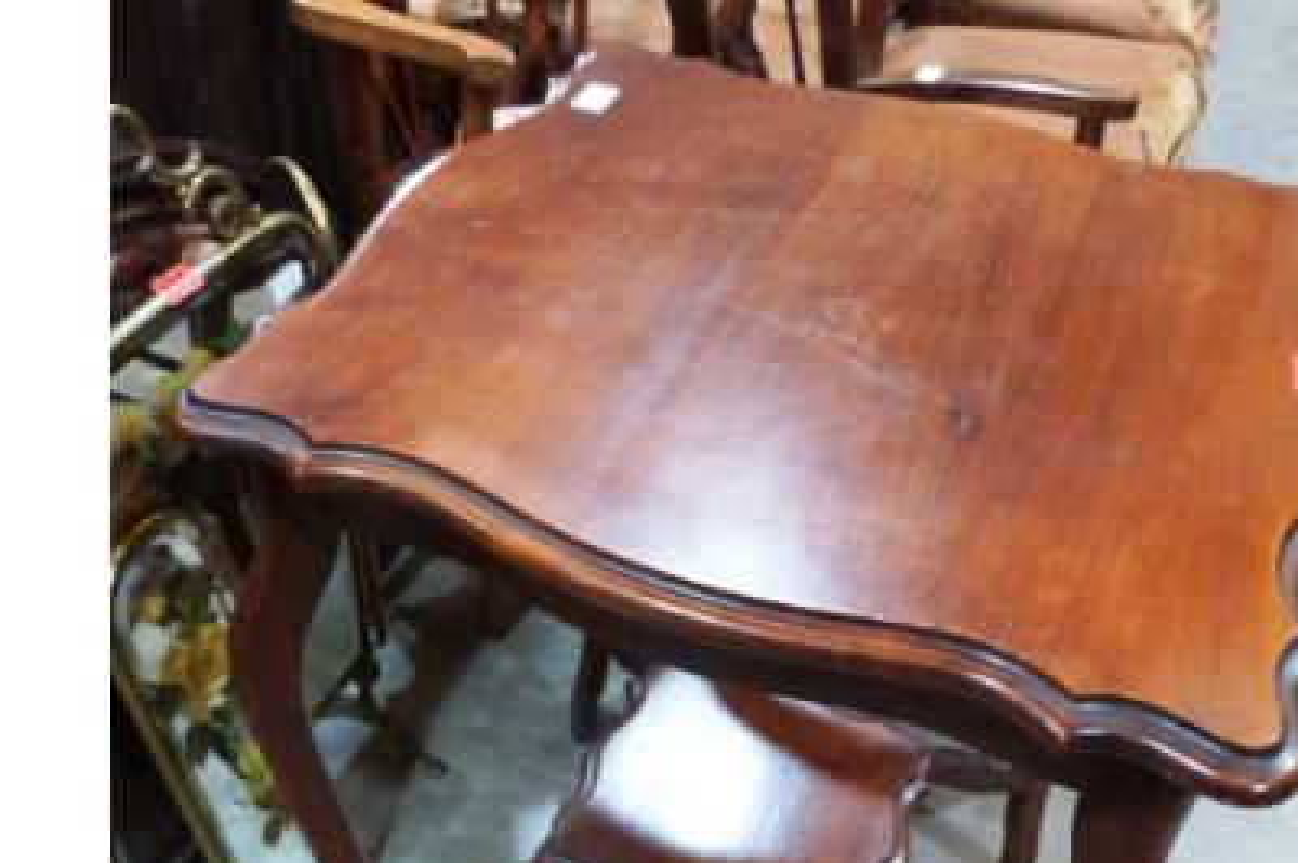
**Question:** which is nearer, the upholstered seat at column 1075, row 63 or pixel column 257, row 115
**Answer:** Closer: pixel column 257, row 115

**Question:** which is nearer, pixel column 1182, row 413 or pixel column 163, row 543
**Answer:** Closer: pixel column 1182, row 413

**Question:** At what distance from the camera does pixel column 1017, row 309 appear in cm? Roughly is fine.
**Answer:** Estimated at 107cm.

